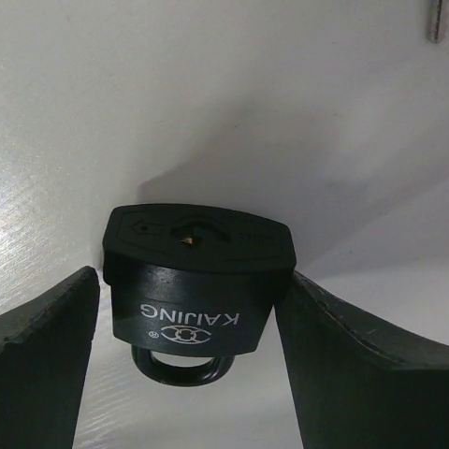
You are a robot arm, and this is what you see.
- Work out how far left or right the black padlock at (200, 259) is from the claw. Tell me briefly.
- About 0.005m right.
